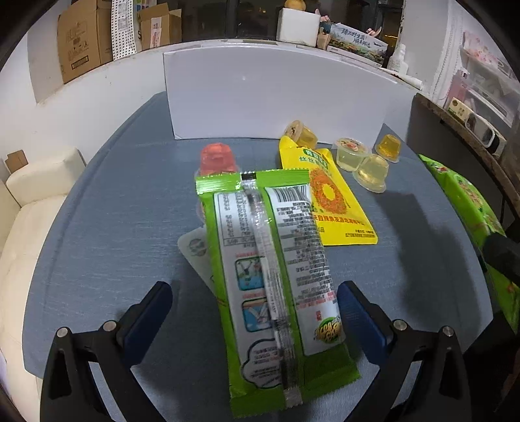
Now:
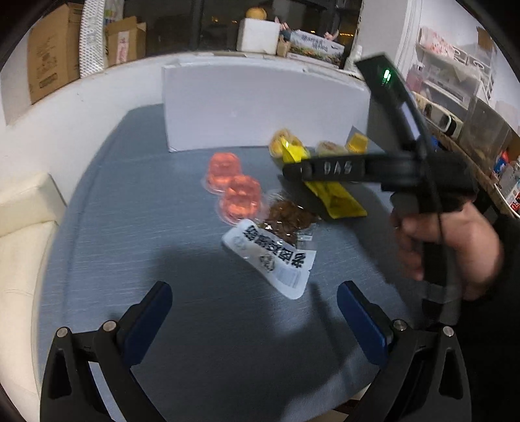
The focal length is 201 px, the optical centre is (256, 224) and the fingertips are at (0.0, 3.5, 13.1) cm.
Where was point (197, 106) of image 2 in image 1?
[200, 92]
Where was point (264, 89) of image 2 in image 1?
[274, 76]
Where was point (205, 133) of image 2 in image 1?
[211, 120]
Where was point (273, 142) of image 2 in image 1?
[284, 134]
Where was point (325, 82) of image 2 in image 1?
[351, 70]
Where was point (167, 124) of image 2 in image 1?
[170, 111]
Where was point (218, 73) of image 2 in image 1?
[227, 57]
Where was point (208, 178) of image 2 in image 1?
[200, 169]
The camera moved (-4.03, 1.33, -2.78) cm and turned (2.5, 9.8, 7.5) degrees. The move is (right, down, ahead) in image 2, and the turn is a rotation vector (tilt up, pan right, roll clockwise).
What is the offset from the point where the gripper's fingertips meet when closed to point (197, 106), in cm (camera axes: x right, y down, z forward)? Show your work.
Same point in image 1: (200, 92)
Lens distortion: too large to triangulate
Depth by eye ≈ 20.2 cm
Right of the camera ≈ -7.1 cm
Down from the camera ≈ -14.2 cm
Offset = (right, down, depth) − fingertips = (-7.1, -14.2, 20.2) − (0.0, 3.5, 13.1) = (-7.1, -17.7, 7.1) cm
Between the fingers? no
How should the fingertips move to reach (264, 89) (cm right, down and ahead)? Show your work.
Same point in image 1: (274, 76)
Lens distortion: significant, but it mostly cancels in the depth
With the camera's turn undone = (274, 76) rotated by (-2.5, -9.8, -7.5) degrees = (221, 89)
Disparity in x = 221 − 264 = -43 px
Pixels from centre = 221 − 256 = -35 px
Depth = (focal length × move right − pixels from centre × move ahead) ÷ disparity = (201 × (-4.03) − (-35) × (-2.78)) ÷ (-43) = (-810.03 − 97.3) ÷ (-43) = -907.33 ÷ (-43) = 21.1 cm
Right of the camera ≈ 1.0 cm
Down from the camera ≈ -17.1 cm
Offset = (right, down, depth) − fingertips = (1.0, -17.1, 21.1) − (0.0, 3.5, 13.1) = (1.0, -20.6, 8.0) cm
Between the fingers? no
